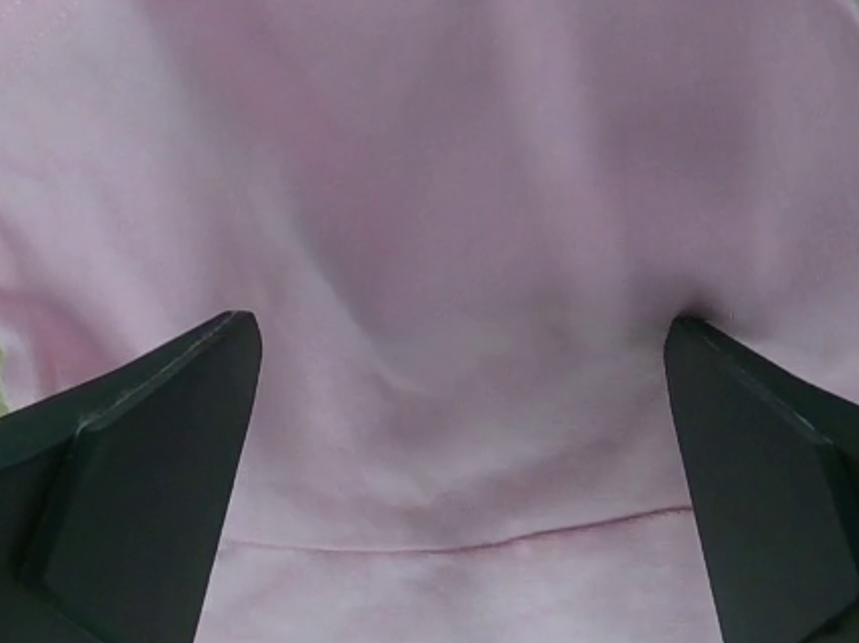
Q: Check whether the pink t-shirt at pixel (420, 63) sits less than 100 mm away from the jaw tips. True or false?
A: True
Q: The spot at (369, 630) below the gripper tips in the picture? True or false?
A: True
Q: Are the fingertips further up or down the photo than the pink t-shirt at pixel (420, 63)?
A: Down
